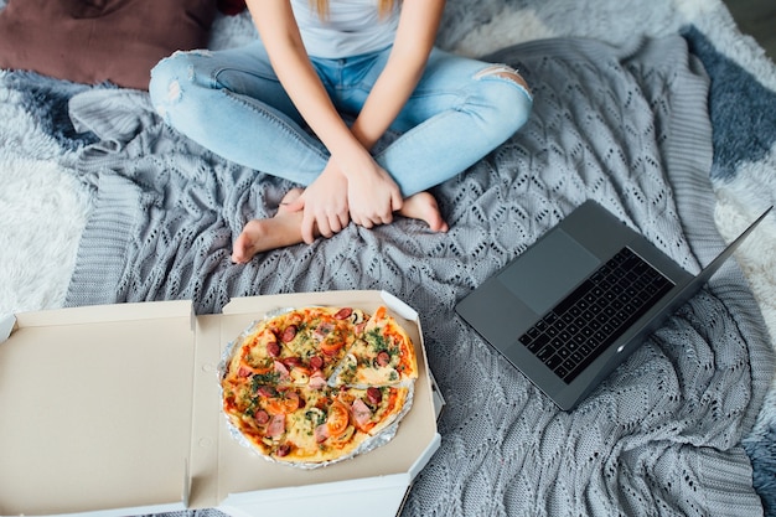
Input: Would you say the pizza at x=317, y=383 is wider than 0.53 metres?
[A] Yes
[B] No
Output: [B] No
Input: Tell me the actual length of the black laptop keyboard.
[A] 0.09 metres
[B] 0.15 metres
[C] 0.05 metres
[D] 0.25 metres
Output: [D] 0.25 metres
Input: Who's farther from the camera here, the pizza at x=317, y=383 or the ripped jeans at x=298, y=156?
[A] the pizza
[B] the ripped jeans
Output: [B] the ripped jeans
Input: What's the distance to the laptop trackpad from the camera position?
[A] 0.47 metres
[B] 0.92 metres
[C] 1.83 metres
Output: [C] 1.83 metres
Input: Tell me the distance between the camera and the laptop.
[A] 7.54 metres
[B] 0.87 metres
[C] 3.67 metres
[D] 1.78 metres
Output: [D] 1.78 metres
